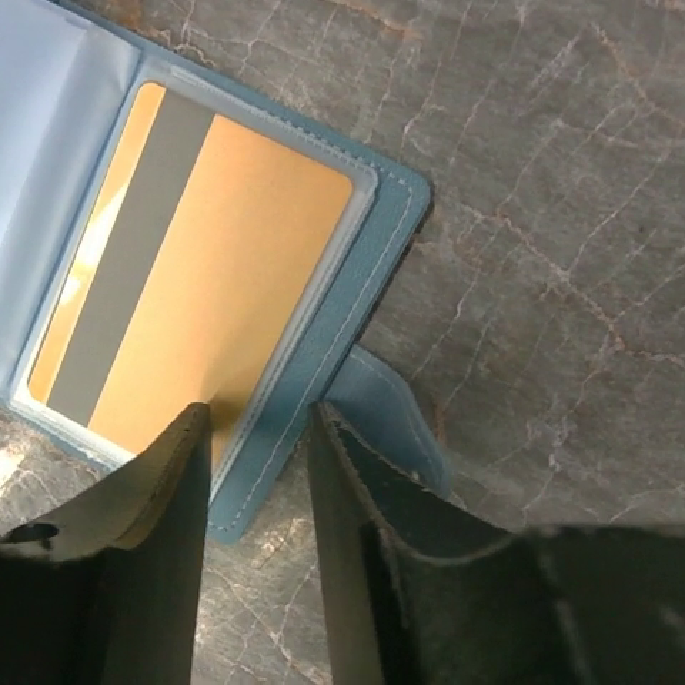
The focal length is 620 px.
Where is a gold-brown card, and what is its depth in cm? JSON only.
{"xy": [220, 206], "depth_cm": 14.6}
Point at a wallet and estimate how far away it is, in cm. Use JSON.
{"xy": [97, 231], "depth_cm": 15.3}
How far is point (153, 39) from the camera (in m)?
0.15
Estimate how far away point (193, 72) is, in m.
0.14
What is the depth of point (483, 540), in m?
0.07
